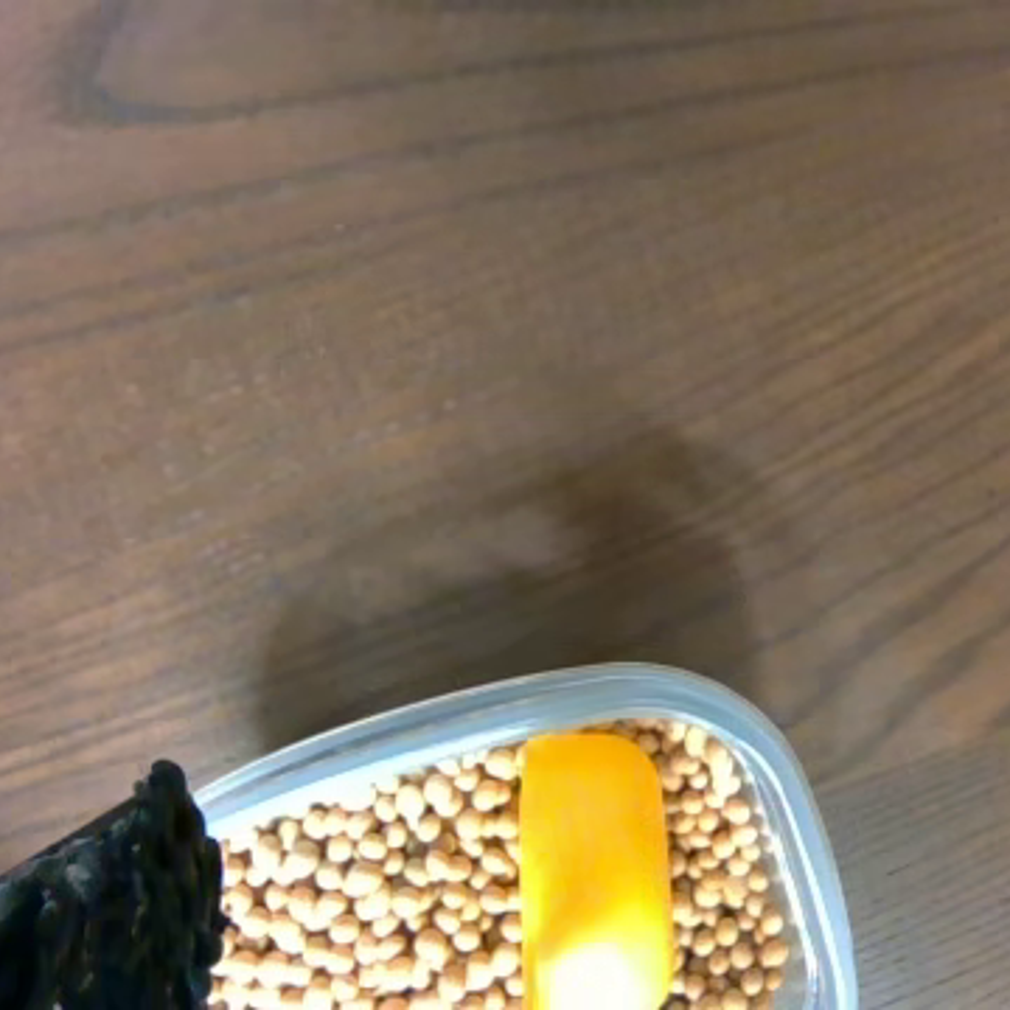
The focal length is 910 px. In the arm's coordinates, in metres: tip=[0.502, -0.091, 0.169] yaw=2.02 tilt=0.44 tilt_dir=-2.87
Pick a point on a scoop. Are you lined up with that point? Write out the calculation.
Scoop: pixel (598, 938)
Spot straight below the gripper: (590, 656)
Gap right in the image ≈ 0.001 m
Gap up in the image ≈ -0.051 m
Image right, in the arm's axes = (cos(yaw), sin(yaw)) = (cos(2.02), sin(2.02)) = (-0.434, 0.901)
Image up, in the arm's axes = (-sin(yaw), cos(yaw)) = (-0.901, -0.434)
Move = gap right · image right + gap up · image up = 0.001 · (-0.434, 0.901) + (-0.051) · (-0.901, -0.434) = (0.046, 0.023) m
New position = tip + move = (0.502, -0.091) + (0.046, 0.023) = (0.548, -0.068) m
Distance to move = √(0.046² + 0.023²) = 0.051 m
Lined up (within 0.02 m)? 0.051 ≥ 0.02, so no
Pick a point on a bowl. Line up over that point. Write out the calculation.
Bowl: pixel (486, 716)
Spot straight below the gripper: (590, 656)
Gap right in the image ≈ -0.023 m
Gap up in the image ≈ -0.012 m
Image right, in the arm's axes = (cos(yaw), sin(yaw)) = (cos(2.02), sin(2.02)) = (-0.434, 0.901)
Image up, in the arm's axes = (-sin(yaw), cos(yaw)) = (-0.901, -0.434)
Move = gap right · image right + gap up · image up = -0.023 · (-0.434, 0.901) + (-0.012) · (-0.901, -0.434) = (0.021, -0.016) m
New position = tip + move = (0.502, -0.091) + (0.021, -0.016) = (0.523, -0.107) m
Distance to move = √(0.021² + (-0.016)²) = 0.026 m
Lined up before moving (within 0.02 m)? 0.026 ≥ 0.02, so no
